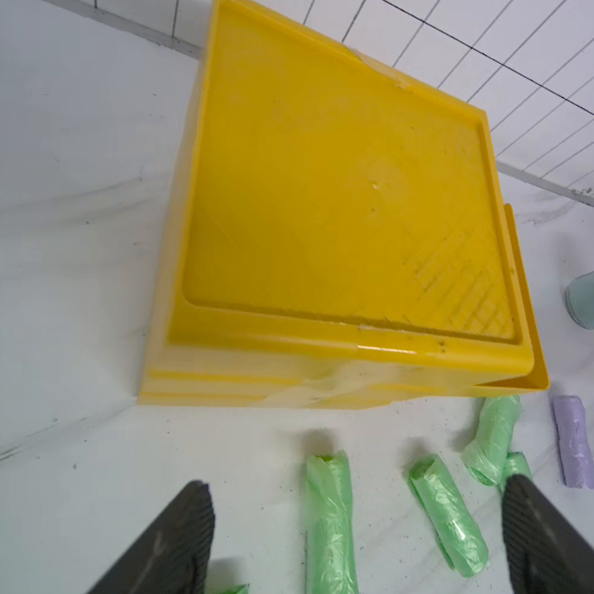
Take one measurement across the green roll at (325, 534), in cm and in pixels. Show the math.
Actual span ≈ 3.9 cm
Endpoints: (305, 536), (352, 532)
Apparent span = √((352 − 305)² + (536 − 532)²) = 47 px
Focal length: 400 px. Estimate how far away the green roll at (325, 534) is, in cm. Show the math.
Depth = focal length × actual span / apparent span = 400 × 3.9 / 47 = 33.2 cm
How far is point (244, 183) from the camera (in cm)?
18.9
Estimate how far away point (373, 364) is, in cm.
19.7
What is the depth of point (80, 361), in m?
0.32
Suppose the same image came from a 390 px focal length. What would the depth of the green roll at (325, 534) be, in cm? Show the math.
Depth = focal length × actual span / apparent span = 390 × 3.9 / 47 = 32.4 cm
